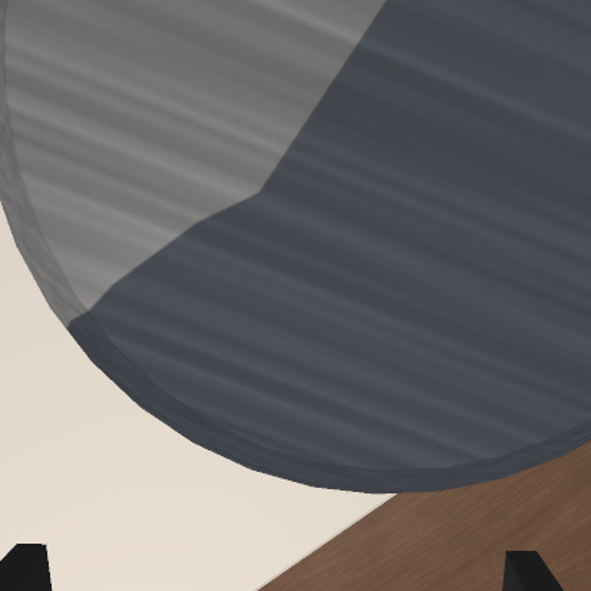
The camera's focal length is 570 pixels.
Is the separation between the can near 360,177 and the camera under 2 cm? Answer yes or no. no
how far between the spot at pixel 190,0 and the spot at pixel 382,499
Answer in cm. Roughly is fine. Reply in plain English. The segment joining the spot at pixel 190,0 and the spot at pixel 382,499 has a length of 17 cm.
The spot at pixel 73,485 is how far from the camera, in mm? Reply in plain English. From the lens, the spot at pixel 73,485 is about 186 mm away.
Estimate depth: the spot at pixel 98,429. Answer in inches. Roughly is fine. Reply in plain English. The spot at pixel 98,429 lies at roughly 7 in from the camera.
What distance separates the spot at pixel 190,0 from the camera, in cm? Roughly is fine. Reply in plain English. The depth of the spot at pixel 190,0 is 3 cm.
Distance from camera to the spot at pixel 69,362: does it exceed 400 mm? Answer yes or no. no
